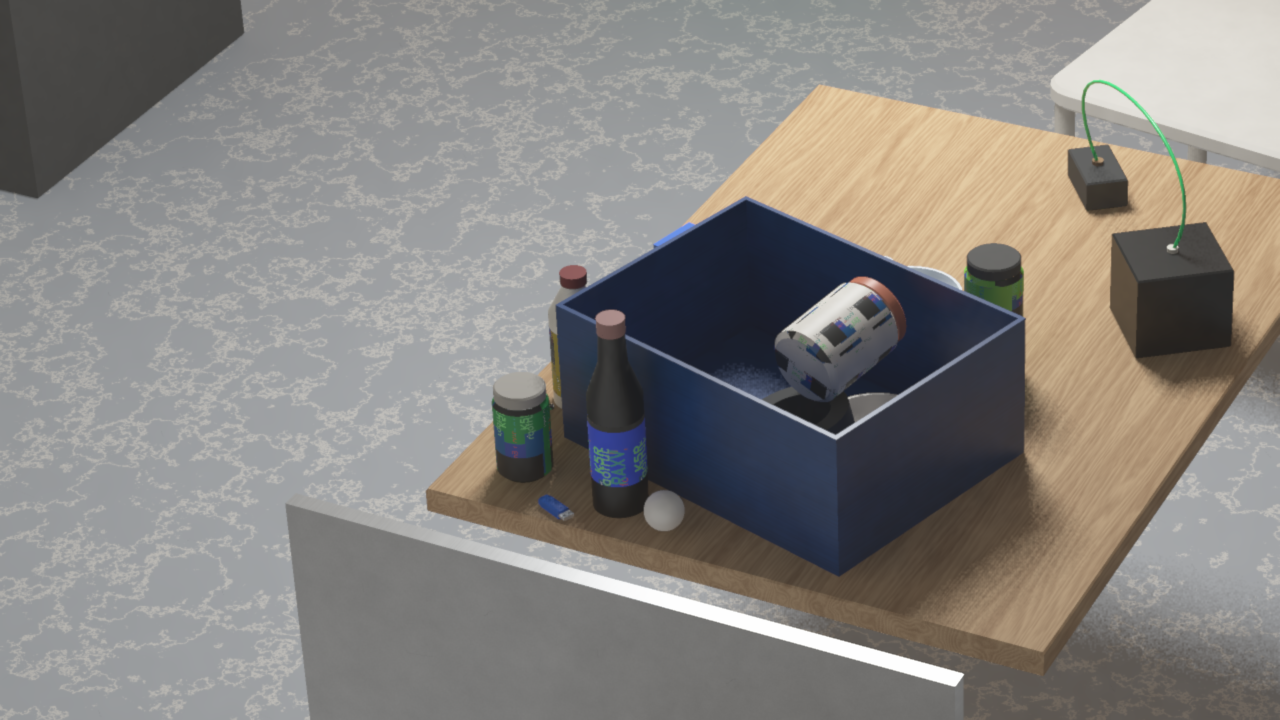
- How far off is the spot at column 848, row 593 from the ball @ column 664, row 510, in metres?
- approx. 0.22 meters
- Tell me how far into the scene the spot at column 848, row 593 sits, measured from the camera. Give it in metres.
- approx. 3.88 meters
- depth from camera for the spot at column 1187, row 272
Give it in metres.
- approx. 4.18 meters
- Find the real distance, not the image one, between the spot at column 855, row 249 and the jar @ column 840, row 339. Give it in metres.
- approx. 0.18 meters
- Estimate the camera's range to the jar @ column 840, row 339. Give it in metres.
- approx. 3.97 meters
